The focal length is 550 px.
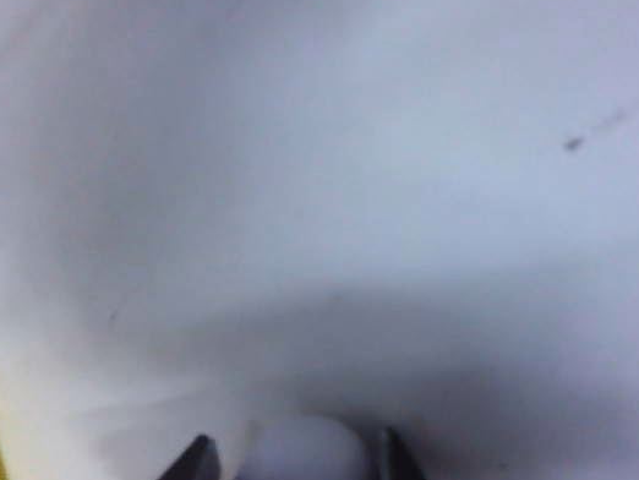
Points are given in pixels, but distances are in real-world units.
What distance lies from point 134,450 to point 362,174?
0.109 metres

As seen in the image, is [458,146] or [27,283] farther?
[27,283]

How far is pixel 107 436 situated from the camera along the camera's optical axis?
0.536 ft

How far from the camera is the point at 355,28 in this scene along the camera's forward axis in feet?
0.291

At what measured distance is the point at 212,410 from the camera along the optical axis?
5.26 inches

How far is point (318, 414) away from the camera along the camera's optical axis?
4.49 inches

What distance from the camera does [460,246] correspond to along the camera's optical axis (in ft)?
0.287

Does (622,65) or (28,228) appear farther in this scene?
(28,228)

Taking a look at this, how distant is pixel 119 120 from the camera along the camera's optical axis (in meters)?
0.127

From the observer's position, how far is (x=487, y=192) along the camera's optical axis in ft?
0.272

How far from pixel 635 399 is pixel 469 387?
0.025m

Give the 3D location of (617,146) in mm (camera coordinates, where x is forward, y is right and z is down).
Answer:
(71, 39, -12)

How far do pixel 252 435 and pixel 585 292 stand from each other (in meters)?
0.081

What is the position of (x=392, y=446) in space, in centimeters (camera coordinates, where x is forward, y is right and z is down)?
(8.9, 1.2, 3.3)

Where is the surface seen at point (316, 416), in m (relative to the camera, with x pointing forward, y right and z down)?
(0.105, 0.000, 0.033)

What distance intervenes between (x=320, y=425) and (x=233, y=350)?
31 mm

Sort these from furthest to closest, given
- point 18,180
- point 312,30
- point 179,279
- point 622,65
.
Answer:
point 18,180 > point 179,279 > point 312,30 > point 622,65

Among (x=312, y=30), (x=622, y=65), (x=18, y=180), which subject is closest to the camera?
(x=622, y=65)

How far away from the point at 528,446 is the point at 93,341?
0.378ft

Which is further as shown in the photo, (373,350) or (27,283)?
(27,283)

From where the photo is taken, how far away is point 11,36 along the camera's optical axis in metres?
0.142

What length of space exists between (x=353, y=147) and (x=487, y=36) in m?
0.028

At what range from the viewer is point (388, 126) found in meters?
0.090
